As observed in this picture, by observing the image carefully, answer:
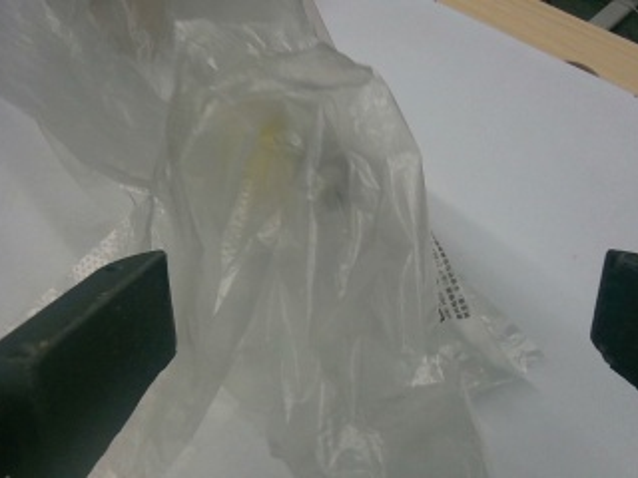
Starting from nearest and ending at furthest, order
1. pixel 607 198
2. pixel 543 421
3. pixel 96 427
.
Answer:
pixel 96 427, pixel 543 421, pixel 607 198

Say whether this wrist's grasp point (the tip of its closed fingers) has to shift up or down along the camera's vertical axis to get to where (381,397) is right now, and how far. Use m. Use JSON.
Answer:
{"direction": "down", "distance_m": 0.076}

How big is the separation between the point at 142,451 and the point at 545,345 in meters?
0.23

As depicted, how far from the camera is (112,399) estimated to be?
0.07 metres

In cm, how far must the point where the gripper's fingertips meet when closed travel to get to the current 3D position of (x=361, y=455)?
14.9

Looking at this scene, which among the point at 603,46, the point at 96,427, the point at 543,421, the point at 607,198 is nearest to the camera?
the point at 96,427

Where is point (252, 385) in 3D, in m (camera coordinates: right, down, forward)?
(-0.036, 0.080, 0.240)

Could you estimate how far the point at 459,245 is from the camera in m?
0.28

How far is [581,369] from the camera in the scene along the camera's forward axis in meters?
0.24

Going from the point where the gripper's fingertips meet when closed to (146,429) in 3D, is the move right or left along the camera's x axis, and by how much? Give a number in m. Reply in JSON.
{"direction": "left", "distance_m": 0.110}

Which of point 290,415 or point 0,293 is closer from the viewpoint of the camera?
point 290,415

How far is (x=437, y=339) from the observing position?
0.23m

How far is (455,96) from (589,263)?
166mm

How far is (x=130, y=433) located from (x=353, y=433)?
0.12 metres

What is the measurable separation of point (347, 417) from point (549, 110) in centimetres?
27.5

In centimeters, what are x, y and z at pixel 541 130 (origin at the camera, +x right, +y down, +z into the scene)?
(17.0, -8.3, 32.0)

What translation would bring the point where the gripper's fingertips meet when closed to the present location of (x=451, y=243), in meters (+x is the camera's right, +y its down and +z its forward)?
(0.073, -0.003, 0.172)

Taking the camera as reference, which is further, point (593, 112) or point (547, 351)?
point (593, 112)

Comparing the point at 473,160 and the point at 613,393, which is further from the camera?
the point at 473,160

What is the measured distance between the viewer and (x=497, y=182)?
0.992ft

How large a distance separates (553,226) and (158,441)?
27.5 cm

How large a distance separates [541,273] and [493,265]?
3.0cm

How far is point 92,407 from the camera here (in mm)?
66

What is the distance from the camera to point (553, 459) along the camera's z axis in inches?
8.61

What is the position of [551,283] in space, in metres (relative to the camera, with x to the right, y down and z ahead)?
(0.146, 0.028, 0.263)

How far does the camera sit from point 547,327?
25.1 centimetres

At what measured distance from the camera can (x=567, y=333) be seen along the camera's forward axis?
0.25 meters
